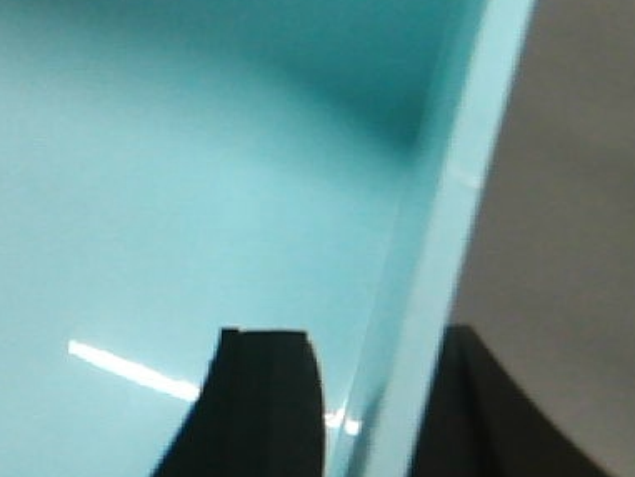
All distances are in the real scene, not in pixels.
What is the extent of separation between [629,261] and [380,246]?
112.5 centimetres

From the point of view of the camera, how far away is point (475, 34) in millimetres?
112

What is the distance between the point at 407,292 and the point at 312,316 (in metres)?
0.103

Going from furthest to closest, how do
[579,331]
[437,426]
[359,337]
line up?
1. [579,331]
2. [359,337]
3. [437,426]

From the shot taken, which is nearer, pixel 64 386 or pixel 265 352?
pixel 265 352

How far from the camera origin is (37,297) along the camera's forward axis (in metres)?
0.205

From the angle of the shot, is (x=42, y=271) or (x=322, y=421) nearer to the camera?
(x=322, y=421)

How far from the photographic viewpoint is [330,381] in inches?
8.30

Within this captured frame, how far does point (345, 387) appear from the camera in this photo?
208 mm

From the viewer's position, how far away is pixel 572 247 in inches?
49.02

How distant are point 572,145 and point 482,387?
1.234m

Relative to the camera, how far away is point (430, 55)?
21.5cm

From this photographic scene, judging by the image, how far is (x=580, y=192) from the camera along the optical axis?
1256 millimetres

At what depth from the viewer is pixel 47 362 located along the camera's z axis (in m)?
0.209

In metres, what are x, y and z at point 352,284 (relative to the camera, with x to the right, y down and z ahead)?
(0.009, 0.011, 0.206)

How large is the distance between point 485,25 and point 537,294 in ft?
3.891

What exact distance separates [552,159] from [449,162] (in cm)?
121.8

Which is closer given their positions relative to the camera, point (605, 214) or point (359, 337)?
point (359, 337)

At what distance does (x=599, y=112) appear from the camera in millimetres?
1262

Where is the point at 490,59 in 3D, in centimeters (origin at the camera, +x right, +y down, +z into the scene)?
(2.3, -2.4, 10.8)

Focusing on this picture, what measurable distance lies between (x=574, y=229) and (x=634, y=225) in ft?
0.288

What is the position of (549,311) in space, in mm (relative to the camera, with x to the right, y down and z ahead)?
(347, 108, 1244)

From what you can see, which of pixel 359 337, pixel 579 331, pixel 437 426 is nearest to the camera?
pixel 437 426
